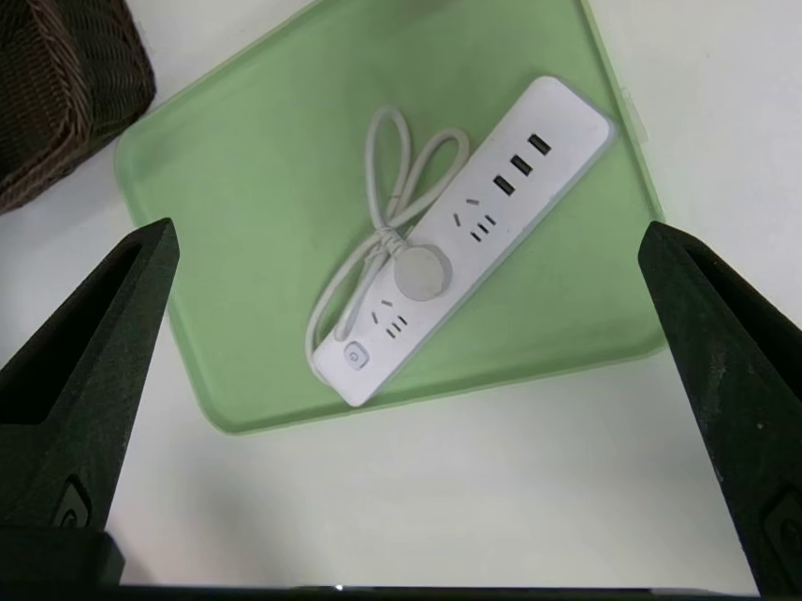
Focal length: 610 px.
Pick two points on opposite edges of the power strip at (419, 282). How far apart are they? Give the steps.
Real size ≈ 23.5 cm
Edges: (328, 384), (583, 100)
Apparent size = √((583 − 328)² + (384 − 100)²) = 382 px
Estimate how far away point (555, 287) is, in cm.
35.4
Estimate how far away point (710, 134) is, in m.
0.30
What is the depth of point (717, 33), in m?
0.29
